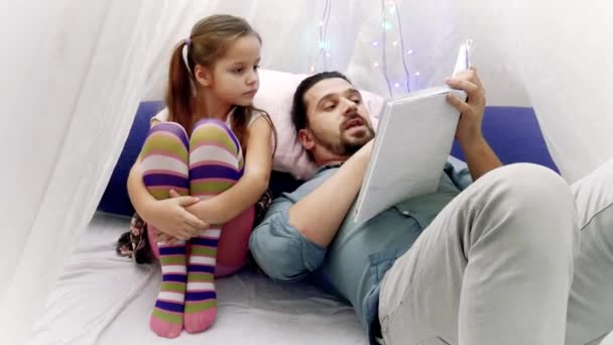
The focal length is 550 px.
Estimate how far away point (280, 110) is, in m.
1.32
